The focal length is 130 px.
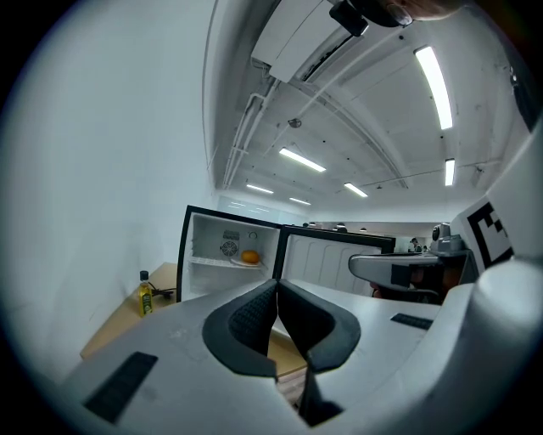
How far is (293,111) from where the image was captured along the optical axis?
2.04 metres

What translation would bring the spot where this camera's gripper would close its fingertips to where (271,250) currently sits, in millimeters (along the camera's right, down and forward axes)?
(-15, 105, 482)

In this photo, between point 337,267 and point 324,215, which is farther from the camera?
point 324,215

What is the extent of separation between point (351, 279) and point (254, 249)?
51.2 centimetres

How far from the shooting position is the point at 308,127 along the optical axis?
2.33 m

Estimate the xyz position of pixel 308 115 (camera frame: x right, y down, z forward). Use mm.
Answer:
(674, -1967, 2047)

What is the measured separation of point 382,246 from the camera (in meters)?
0.30

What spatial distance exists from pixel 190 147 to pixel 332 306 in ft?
4.36

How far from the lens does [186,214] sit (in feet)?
1.37

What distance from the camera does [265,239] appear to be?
66.7cm

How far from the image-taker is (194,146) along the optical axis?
102.7 cm

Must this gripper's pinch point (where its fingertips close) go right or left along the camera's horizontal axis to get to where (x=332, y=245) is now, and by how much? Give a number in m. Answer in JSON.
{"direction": "right", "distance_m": 0.192}

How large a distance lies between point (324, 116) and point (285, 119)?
0.78 m

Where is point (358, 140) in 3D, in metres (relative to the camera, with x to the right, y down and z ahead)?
(1.901, -1.707, 2.307)

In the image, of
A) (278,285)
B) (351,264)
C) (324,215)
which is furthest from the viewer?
(324,215)

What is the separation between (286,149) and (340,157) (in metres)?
1.75

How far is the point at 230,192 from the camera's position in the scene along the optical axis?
4983 mm

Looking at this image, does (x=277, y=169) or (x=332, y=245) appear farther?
(x=277, y=169)

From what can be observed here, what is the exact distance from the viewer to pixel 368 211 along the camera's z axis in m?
4.53

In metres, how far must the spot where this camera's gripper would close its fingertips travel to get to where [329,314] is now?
0.06

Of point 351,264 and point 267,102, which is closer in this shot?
point 351,264

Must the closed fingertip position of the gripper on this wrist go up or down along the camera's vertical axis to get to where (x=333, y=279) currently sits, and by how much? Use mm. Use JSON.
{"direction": "down", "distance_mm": 158}

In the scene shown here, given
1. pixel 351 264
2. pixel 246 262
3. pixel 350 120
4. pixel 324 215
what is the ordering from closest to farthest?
pixel 351 264
pixel 246 262
pixel 350 120
pixel 324 215

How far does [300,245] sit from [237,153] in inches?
108.92

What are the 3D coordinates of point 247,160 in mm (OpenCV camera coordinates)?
(-843, -1828, 3885)

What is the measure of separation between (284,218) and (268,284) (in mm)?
5524

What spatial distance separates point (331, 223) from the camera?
5.37 metres
